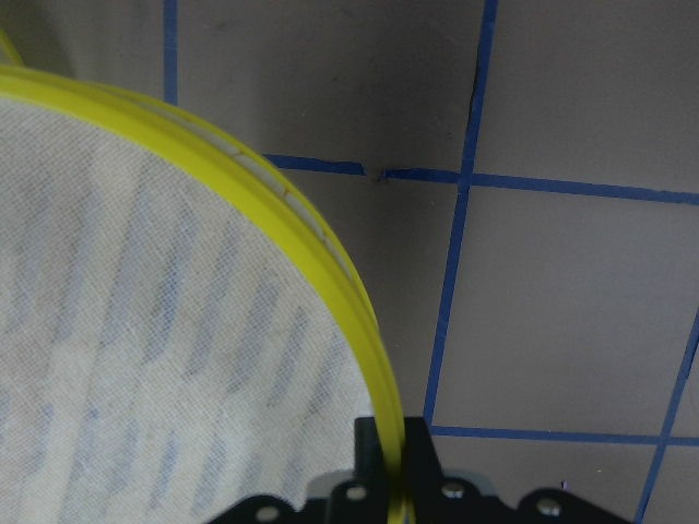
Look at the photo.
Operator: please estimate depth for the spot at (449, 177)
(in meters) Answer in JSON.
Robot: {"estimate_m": 0.414}
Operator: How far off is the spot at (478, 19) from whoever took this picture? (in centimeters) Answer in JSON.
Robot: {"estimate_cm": 38.2}
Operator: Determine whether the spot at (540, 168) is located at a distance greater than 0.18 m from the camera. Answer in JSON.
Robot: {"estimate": true}
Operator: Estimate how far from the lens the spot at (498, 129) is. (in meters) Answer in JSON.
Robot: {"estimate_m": 0.406}
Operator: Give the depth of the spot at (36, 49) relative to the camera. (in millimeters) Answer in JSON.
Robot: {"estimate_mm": 372}
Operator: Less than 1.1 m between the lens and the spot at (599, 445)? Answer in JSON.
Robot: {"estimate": true}
